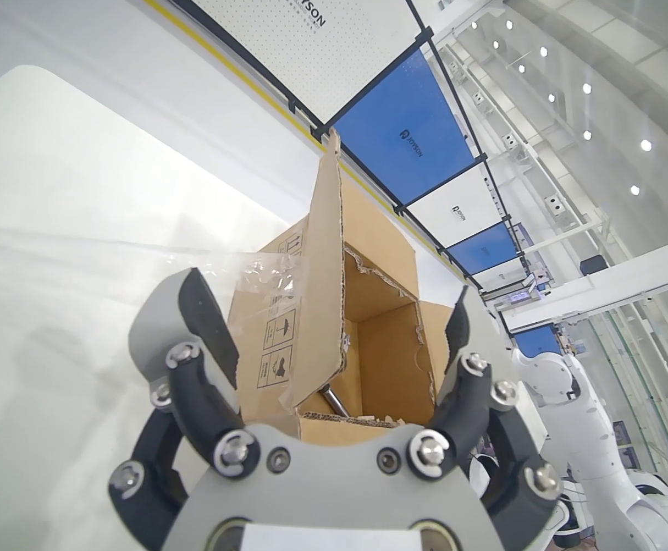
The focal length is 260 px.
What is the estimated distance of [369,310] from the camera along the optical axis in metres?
0.555

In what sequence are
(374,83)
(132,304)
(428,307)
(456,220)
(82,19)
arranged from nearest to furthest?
(132,304), (428,307), (82,19), (374,83), (456,220)

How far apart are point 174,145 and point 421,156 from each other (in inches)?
87.79

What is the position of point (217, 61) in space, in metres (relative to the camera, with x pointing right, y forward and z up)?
(-0.743, 1.596, 1.356)

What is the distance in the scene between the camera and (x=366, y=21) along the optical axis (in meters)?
1.636

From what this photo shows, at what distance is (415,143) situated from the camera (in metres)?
2.457

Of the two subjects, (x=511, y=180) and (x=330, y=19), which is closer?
(x=330, y=19)

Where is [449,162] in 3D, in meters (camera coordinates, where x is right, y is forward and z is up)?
(1.193, 2.683, 1.169)

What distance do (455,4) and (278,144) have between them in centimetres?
976.3

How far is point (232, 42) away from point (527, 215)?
8.419 m

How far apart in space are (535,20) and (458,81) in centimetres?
261.1

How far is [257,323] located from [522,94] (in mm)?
10913

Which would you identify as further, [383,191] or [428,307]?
[383,191]

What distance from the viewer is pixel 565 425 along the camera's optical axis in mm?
453

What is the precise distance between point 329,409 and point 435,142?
8.842ft

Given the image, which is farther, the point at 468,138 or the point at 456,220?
the point at 456,220

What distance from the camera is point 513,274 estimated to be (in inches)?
195.53

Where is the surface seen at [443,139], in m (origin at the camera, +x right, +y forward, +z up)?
(1.038, 2.456, 1.289)

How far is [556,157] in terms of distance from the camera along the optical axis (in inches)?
287.88

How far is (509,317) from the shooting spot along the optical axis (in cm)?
630.1

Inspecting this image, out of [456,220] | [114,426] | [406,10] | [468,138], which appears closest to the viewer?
[114,426]

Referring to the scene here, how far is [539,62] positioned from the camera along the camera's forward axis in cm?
708.4

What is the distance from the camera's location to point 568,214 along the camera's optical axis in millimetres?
6825
